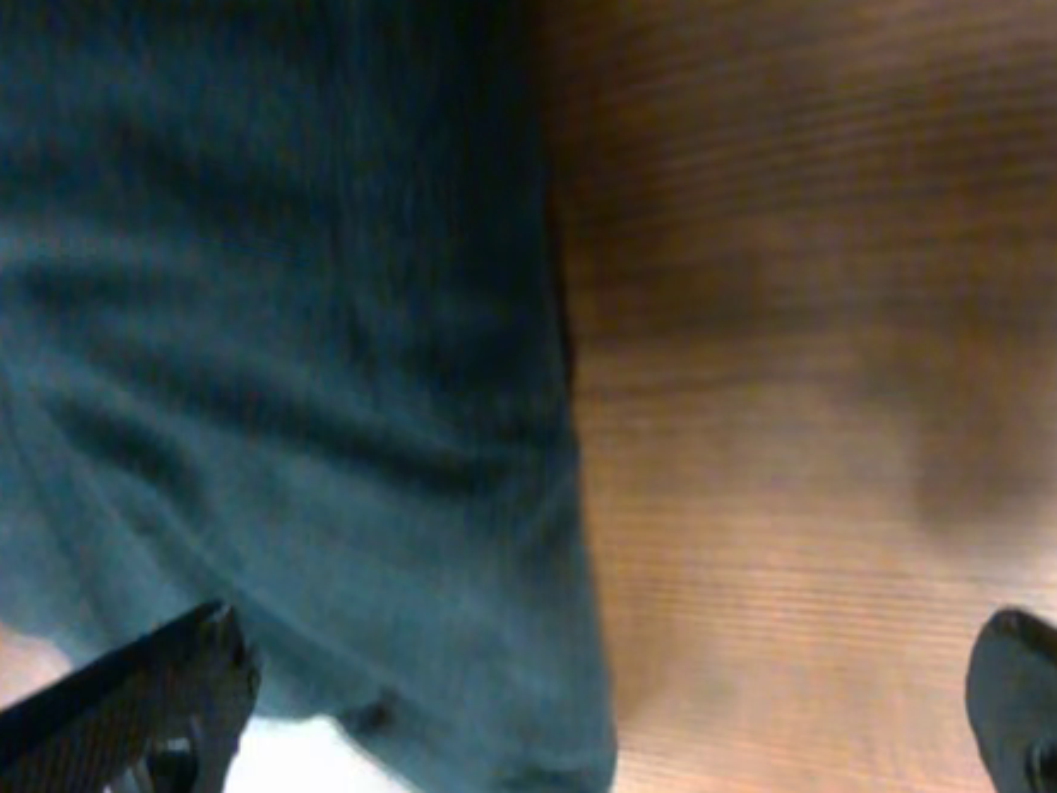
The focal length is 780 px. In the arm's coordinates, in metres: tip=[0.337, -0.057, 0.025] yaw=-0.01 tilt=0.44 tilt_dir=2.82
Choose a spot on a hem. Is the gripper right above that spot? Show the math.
Hem: at (551, 414)
Where the gripper would land: (702, 514)
Offset right in the picture: about -0.027 m
Offset up in the picture: about 0.014 m
Picture right, in the arm's axes = (cos(yaw), sin(yaw)) = (cos(-0.01), sin(-0.01)) = (1.000, -0.010)
Picture up, in the arm's axes = (-sin(yaw), cos(yaw)) = (0.010, 1.000)
Move = offset right * picture right + offset up * picture up = -0.027 * (1.000, -0.010) + 0.014 * (0.010, 1.000) = (-0.027, 0.014) m
New position = tip + move = (0.337, -0.057) + (-0.027, 0.014) = (0.310, -0.043) m
Length of the move = sqrt((-0.027)^2 + 0.014^2) = 0.030 m
Lined up (within 0.02 m)? 0.030 >= 0.02, so no
